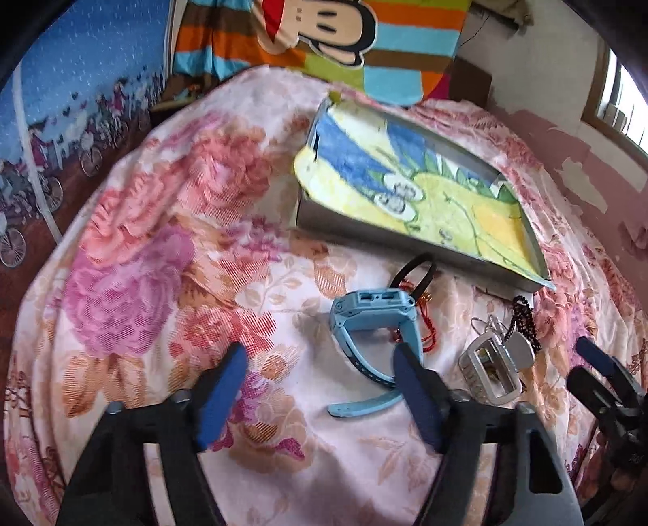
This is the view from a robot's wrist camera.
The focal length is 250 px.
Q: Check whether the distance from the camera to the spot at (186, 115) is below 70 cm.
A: Yep.
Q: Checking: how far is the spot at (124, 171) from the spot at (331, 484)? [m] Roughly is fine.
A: 0.42
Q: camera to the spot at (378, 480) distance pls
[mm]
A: 115
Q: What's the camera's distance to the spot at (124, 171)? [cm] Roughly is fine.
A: 25
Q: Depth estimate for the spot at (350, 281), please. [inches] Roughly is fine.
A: 8
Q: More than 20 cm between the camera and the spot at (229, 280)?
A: Nope.
